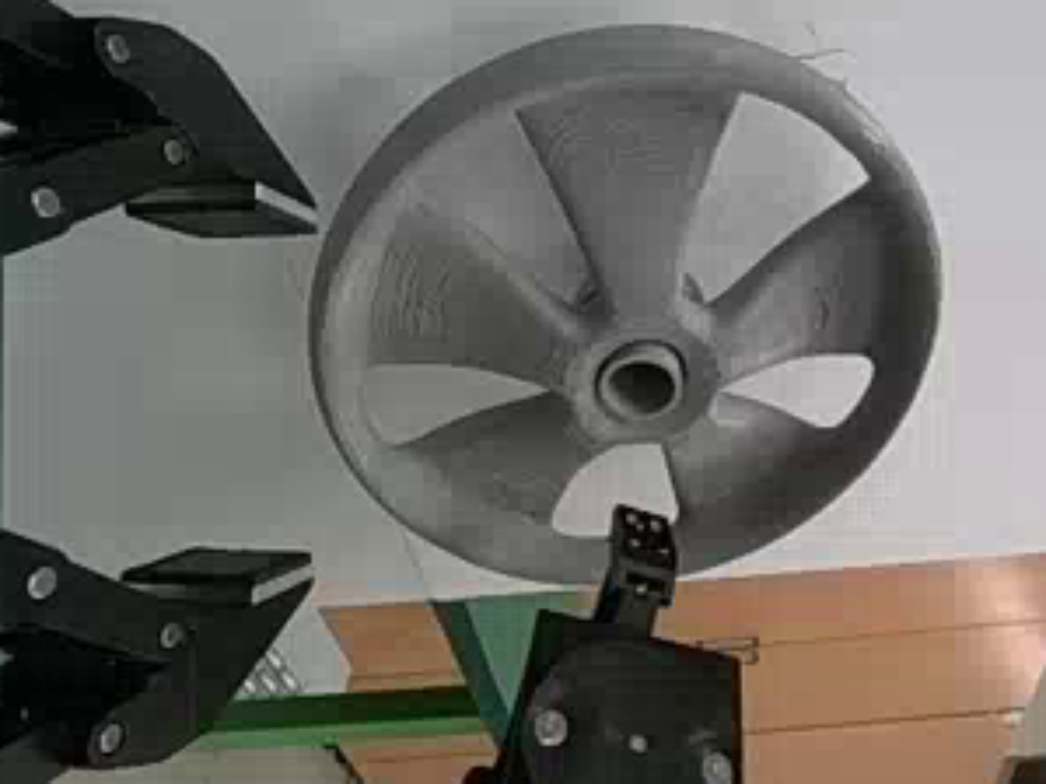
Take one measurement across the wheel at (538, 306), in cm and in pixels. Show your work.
Real size ≈ 26.4 cm
Edges: (313, 306), (939, 306)
Size in pixels = 939 − 313 = 626 px
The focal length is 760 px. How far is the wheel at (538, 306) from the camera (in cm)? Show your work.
Depth = focal length × real size ÷ size in pixels = 760 × 26.4 ÷ 626 = 32.1 cm
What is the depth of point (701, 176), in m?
0.31
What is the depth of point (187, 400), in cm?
47.5
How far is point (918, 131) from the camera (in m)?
0.38
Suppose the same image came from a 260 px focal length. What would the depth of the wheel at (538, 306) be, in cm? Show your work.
Depth = focal length × real size ÷ size in pixels = 260 × 26.4 ÷ 626 = 11.0 cm
